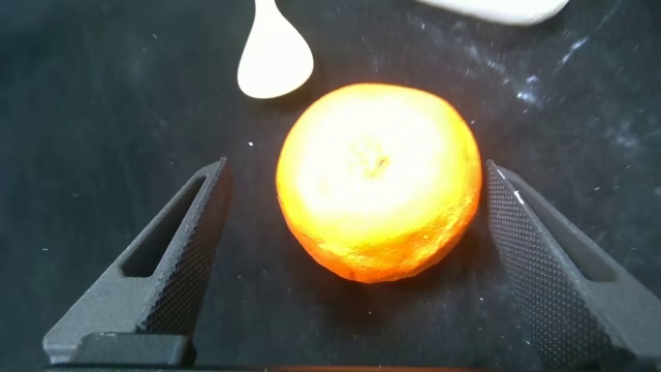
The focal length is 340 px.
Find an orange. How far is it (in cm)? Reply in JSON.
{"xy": [377, 181], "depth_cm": 10.4}
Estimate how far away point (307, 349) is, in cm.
14.2
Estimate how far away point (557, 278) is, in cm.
7.9
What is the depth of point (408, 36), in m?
0.17
